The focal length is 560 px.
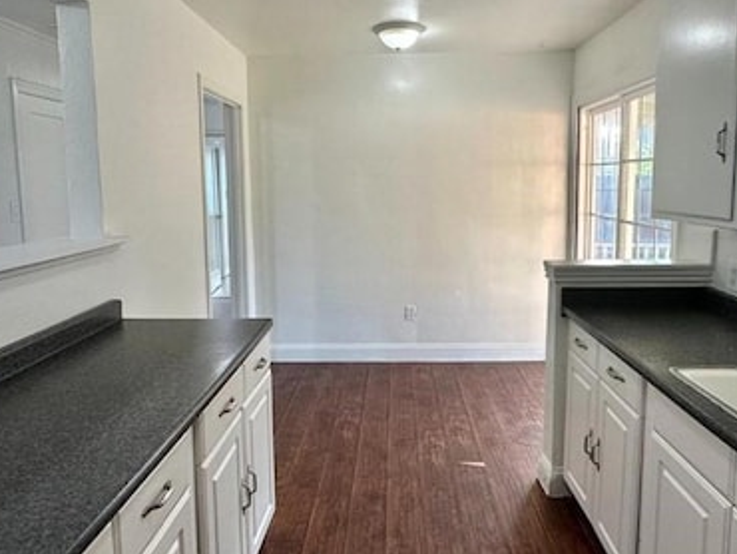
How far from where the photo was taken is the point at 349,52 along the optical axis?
421 cm

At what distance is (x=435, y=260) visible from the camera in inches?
178

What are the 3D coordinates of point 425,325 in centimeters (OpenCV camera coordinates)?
(47, 38, 462)

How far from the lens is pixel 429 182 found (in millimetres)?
4433

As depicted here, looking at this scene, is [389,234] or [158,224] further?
[389,234]

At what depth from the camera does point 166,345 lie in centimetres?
201

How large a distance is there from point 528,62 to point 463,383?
249 centimetres

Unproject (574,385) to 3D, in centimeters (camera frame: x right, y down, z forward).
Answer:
(92, 48, 252)

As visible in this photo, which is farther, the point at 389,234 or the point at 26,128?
the point at 389,234

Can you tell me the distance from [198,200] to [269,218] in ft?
4.15

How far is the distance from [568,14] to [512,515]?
2.76 meters

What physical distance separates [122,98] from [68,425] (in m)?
1.48

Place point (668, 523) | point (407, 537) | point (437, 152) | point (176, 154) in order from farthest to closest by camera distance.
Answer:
point (437, 152), point (176, 154), point (407, 537), point (668, 523)

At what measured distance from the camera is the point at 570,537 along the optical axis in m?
2.42

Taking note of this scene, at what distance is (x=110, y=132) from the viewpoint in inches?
87.8

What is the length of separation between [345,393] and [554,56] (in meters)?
2.97

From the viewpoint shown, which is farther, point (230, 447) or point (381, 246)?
point (381, 246)

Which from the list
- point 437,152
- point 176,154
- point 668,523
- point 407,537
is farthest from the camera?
point 437,152

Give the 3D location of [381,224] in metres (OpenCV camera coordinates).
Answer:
(0.11, -0.44, 4.51)

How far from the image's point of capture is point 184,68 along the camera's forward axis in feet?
10.0

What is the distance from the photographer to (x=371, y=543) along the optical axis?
2413 mm

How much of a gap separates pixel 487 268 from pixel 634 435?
2.70 meters

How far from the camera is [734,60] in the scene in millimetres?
1665
